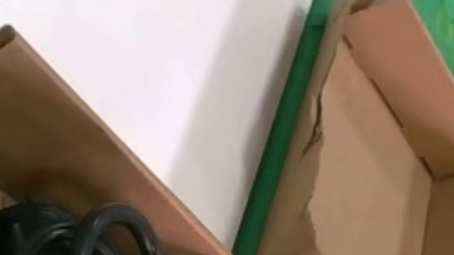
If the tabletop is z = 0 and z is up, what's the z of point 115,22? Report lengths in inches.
It's 0.0 in up.
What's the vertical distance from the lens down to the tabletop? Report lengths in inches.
It's 9.3 in up.
